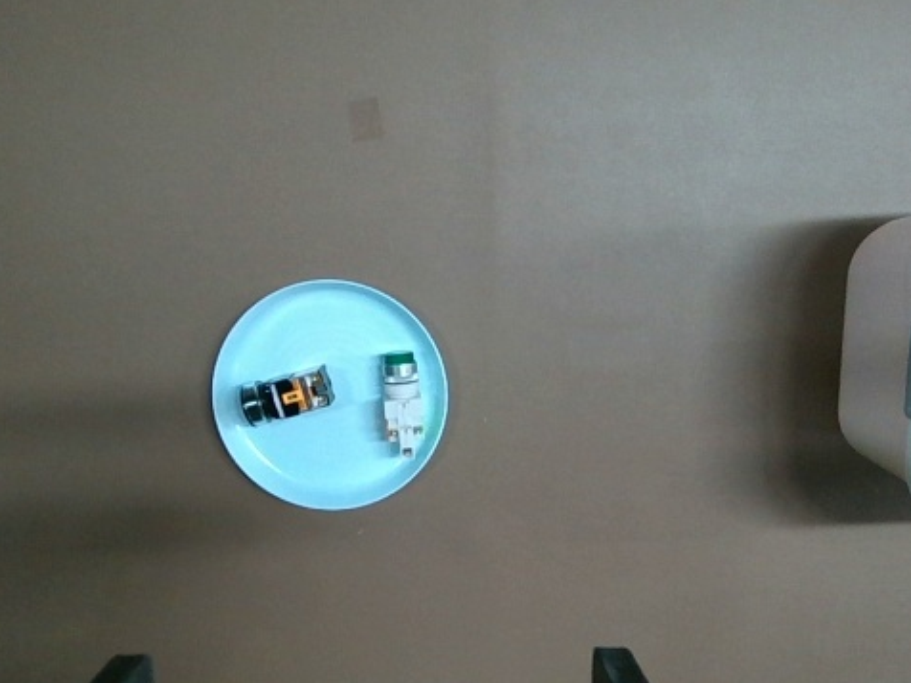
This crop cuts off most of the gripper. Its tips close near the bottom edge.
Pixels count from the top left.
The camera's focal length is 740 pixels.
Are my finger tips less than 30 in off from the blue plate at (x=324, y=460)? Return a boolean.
true
